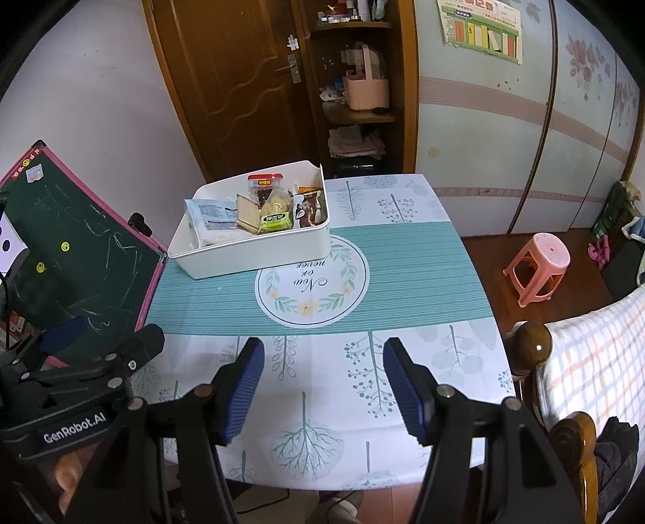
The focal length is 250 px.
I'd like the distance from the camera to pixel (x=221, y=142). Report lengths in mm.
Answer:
approx. 1396 millimetres
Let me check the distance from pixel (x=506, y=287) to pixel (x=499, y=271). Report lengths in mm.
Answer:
approx. 113 millimetres
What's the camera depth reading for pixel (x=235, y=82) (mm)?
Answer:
approx. 1066 millimetres
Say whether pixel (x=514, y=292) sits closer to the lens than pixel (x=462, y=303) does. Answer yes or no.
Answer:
no
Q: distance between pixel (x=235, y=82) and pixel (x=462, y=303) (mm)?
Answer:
approx. 1600 millimetres
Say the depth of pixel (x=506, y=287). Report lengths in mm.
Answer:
approx. 1079 millimetres
